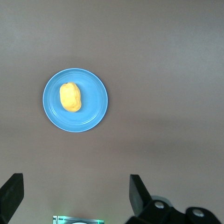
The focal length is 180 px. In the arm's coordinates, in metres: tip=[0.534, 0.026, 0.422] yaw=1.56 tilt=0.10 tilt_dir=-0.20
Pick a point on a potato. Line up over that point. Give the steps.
Potato: pixel (70, 97)
Going straight down, the gripper lands at: (87, 104)
Error right in the picture ≈ -0.048 m
Error up in the picture ≈ 0.026 m
Picture right, in the arm's axes = (cos(yaw), sin(yaw)) = (cos(1.56), sin(1.56)) = (0.011, 1.000)
Picture up, in the arm's axes = (-sin(yaw), cos(yaw)) = (-1.000, 0.011)
Move = error right × picture right + error up × picture up = -0.048 × (0.011, 1.000) + 0.026 × (-1.000, 0.011) = (-0.027, -0.048) m
New position = tip + move = (0.534, 0.026) + (-0.027, -0.048) = (0.507, -0.022) m
Length of the move = √((-0.027)² + (-0.048)²) = 0.055 m
Lined up before moving (within 0.02 m)? 0.055 ≥ 0.02, so no
